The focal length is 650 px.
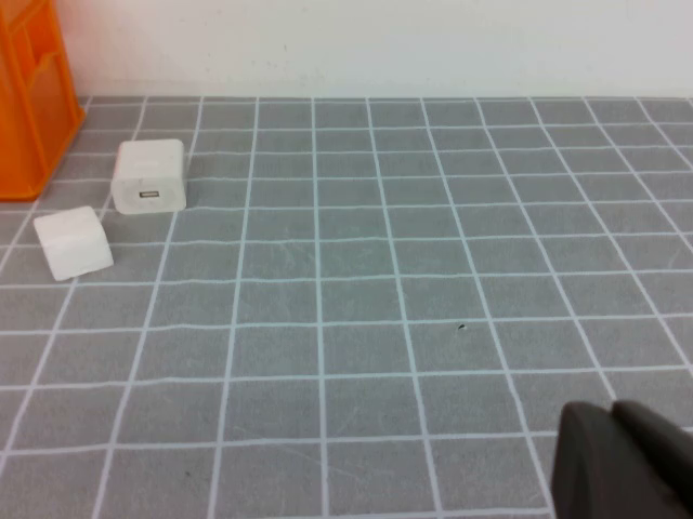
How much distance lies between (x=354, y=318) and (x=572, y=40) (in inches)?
15.79

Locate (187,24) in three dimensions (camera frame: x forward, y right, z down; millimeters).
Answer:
(600, -142, -227)

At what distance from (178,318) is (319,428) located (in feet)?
0.40

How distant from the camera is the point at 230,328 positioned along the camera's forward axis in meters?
0.40

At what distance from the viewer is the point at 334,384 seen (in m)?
0.37

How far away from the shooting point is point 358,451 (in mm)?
340

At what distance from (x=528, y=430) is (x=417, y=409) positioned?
0.199 feet

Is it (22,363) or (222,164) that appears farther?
(222,164)

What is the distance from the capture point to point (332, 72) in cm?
64.4

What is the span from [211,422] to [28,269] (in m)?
0.18

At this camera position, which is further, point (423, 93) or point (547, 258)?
point (423, 93)

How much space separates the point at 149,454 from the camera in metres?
0.33

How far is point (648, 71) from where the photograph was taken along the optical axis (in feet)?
2.19

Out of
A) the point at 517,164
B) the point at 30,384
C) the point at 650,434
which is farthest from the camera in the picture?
the point at 517,164

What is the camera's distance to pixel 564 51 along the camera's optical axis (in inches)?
25.47

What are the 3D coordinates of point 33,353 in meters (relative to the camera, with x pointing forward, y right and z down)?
(0.381, -0.179, 0.046)

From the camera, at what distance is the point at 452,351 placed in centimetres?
39.7

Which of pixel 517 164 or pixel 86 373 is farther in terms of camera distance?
pixel 517 164

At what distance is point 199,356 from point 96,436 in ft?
0.23

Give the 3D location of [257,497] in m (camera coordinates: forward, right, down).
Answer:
(0.318, -0.042, 0.108)

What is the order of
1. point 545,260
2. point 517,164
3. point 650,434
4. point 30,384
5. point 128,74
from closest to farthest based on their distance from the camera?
1. point 650,434
2. point 30,384
3. point 545,260
4. point 517,164
5. point 128,74

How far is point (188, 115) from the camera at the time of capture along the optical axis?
24.07 inches

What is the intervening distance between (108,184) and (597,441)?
0.49 m
